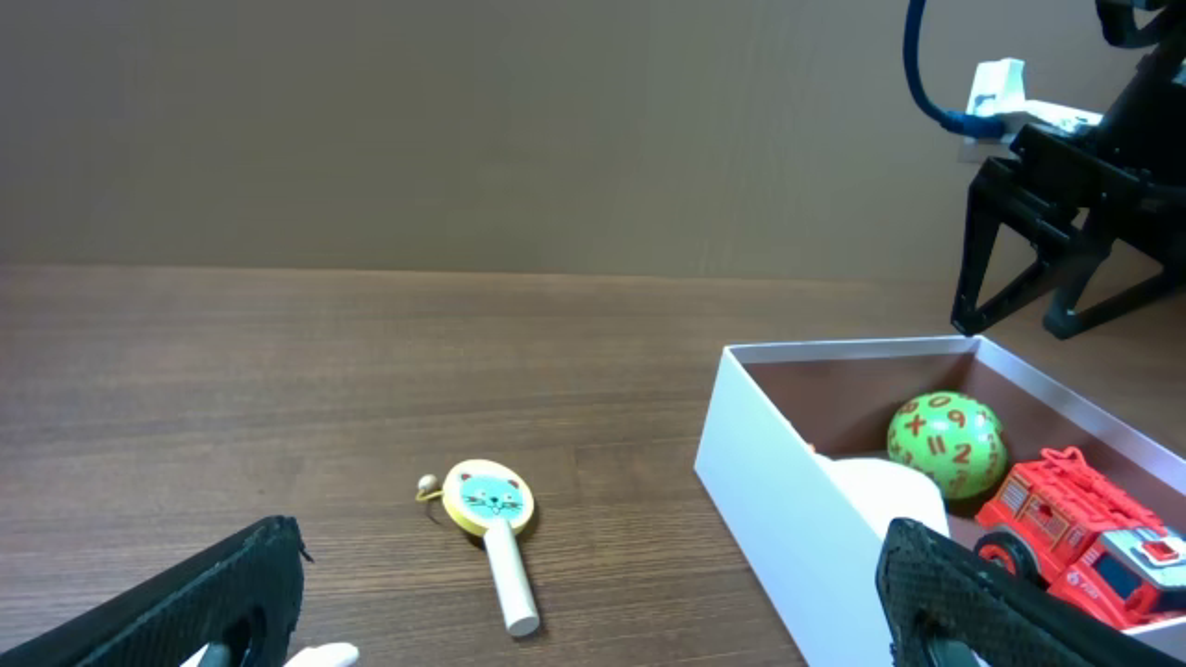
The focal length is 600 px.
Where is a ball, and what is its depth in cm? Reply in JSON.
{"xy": [946, 427], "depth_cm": 35.6}
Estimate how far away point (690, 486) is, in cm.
37.1
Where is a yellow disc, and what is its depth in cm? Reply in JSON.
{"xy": [488, 493], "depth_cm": 32.3}
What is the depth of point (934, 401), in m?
0.372
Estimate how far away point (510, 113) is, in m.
0.546
